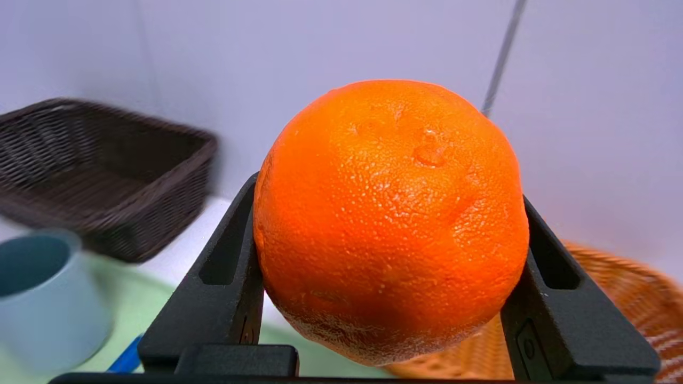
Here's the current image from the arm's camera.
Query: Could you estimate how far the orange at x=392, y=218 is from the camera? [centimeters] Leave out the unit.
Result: 6.9
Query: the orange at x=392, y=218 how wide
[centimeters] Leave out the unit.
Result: 6.5
